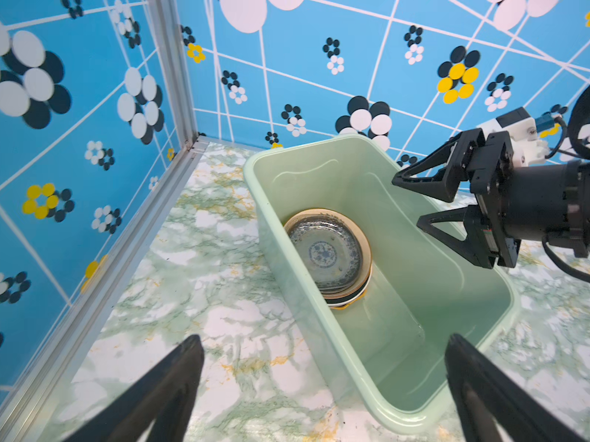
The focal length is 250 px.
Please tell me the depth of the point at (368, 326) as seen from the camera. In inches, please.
around 17.5 inches
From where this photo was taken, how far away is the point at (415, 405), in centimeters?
around 22.2 centimeters
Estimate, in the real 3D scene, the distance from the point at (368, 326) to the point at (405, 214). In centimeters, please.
around 19.9 centimeters
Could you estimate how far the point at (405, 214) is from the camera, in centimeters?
around 41.4 centimeters
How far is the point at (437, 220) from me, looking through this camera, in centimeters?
around 27.5 centimeters
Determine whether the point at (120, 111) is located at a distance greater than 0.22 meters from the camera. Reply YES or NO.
YES
